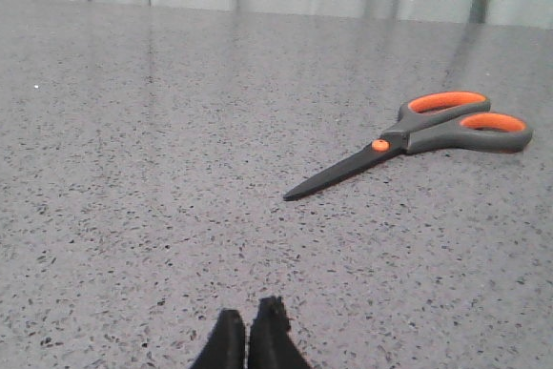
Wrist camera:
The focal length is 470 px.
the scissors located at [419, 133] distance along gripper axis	19.7 centimetres
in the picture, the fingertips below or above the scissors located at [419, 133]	below
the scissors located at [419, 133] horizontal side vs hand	right
